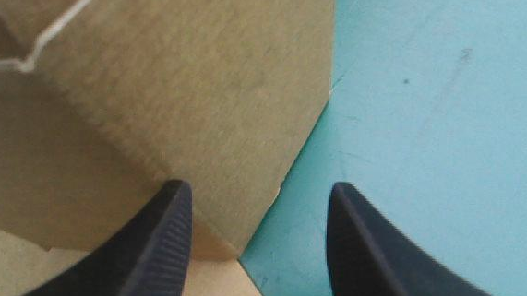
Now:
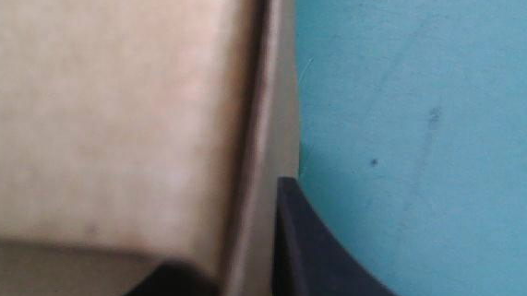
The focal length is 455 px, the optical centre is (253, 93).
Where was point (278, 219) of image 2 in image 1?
on the gripper
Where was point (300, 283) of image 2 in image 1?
on the gripper
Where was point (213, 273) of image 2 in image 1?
on the gripper
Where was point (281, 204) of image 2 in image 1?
on the gripper
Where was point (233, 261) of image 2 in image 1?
on the gripper
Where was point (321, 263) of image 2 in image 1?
on the gripper
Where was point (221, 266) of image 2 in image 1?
on the gripper
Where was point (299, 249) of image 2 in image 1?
on the gripper
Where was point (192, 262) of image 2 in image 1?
on the gripper
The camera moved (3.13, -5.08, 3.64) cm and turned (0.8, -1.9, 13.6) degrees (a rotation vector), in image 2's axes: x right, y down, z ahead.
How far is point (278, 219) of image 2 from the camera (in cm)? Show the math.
In image 1: it moves with the camera, so can't triangulate
Depth by eye ~ 9.9 cm
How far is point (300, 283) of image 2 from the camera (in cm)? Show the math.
In image 1: it moves with the camera, so can't triangulate
Depth by eye ~ 7.3 cm
